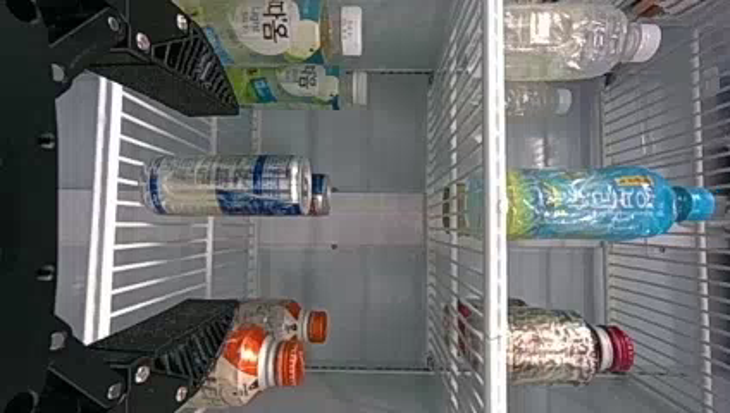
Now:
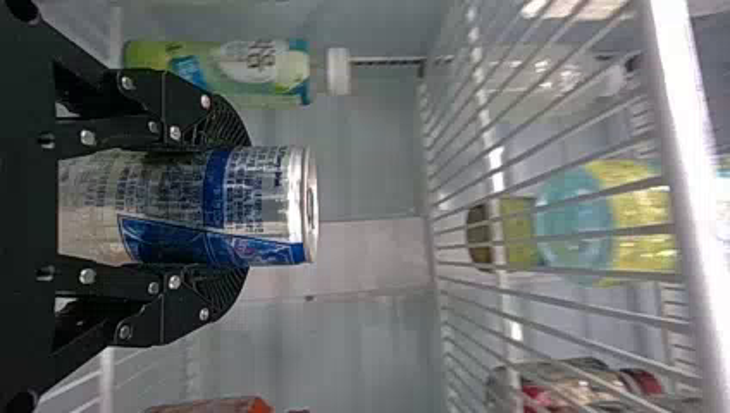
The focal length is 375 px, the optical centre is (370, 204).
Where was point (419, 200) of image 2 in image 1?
[423, 180]
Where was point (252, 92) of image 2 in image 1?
[301, 101]
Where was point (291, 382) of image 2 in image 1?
[317, 304]
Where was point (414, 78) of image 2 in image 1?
[425, 85]
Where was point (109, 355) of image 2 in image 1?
[210, 260]
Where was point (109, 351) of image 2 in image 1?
[211, 258]
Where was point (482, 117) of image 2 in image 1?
[451, 128]
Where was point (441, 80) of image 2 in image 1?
[439, 91]
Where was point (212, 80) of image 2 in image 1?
[276, 93]
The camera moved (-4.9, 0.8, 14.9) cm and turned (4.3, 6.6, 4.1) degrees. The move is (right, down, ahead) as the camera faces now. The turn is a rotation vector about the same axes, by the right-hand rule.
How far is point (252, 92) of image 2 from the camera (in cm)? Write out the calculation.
Same point in image 1: (301, 101)
Lens distortion: small
With the camera's turn undone = (301, 101) rotated by (-4.3, -6.6, -4.1) degrees = (250, 135)
Disparity in y = 135 - 92 = 43 px
Pixels from centre = 135 - 204 = -69 px
Depth = (focal length * move down - pixels from centre * move ahead) / disparity = (375 * 0.8 - (-69) * 14.9) / 43 = (300 - (-1028.1)) / 43 = 1328.1 / 43 = 30.9 cm
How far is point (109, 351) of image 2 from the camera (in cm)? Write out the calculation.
Same point in image 1: (211, 258)
Lens distortion: small
With the camera's turn undone = (211, 258) rotated by (-4.3, -6.6, -4.1) degrees = (160, 305)
Disparity in x = 160 - 109 = 51 px
Pixels from centre = 160 - 370 = -210 px
Depth = (focal length * move right - pixels from centre * move ahead) / disparity = (375 * (-4.9) - (-210) * 14.9) / 51 = (-1837.5 - (-3129)) / 51 = 1291.5 / 51 = 25.3 cm
